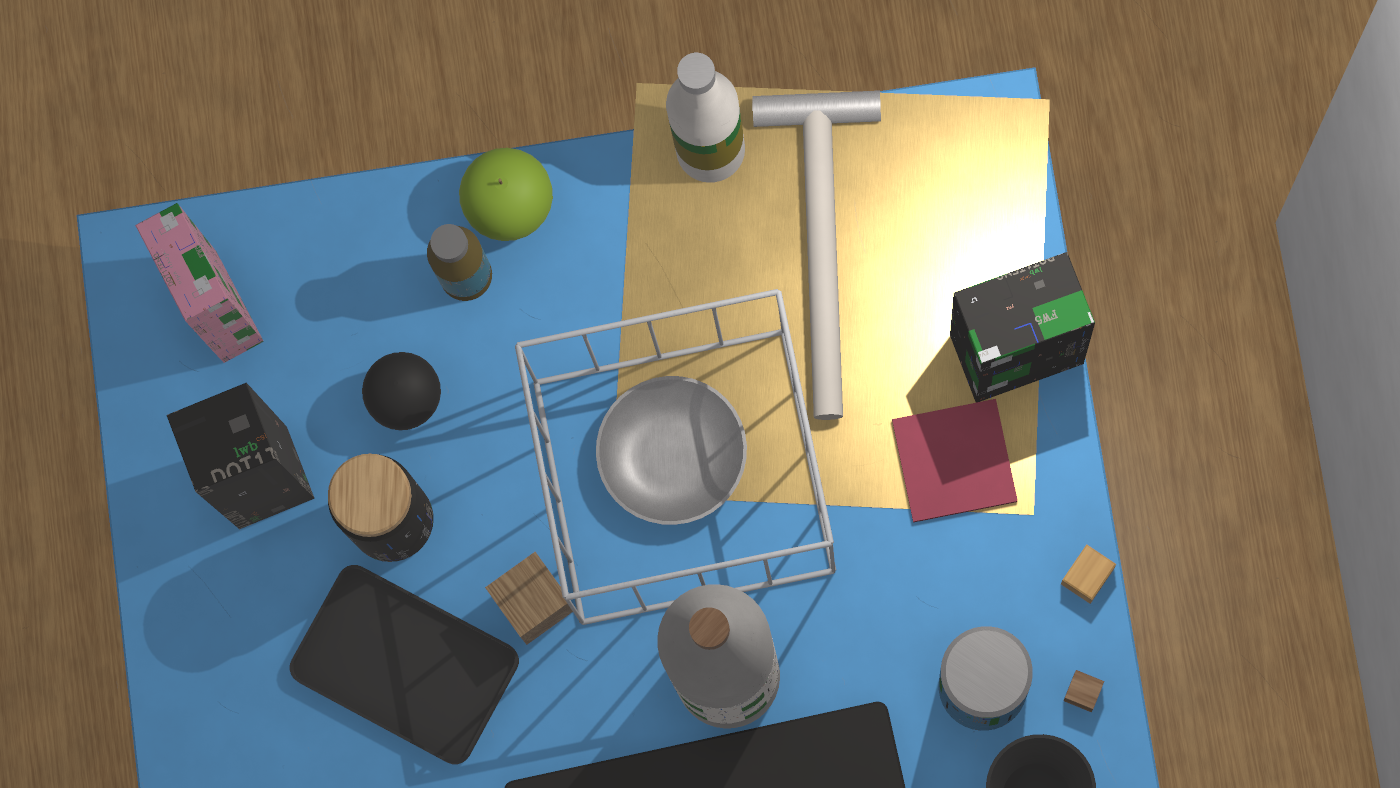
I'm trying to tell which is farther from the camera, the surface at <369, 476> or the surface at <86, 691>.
surface at <86, 691>
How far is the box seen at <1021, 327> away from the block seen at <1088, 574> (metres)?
0.23
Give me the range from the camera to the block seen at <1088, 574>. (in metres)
2.78
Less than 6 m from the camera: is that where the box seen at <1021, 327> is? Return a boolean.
true
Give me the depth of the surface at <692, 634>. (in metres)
2.50
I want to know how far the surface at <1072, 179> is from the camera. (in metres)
3.66
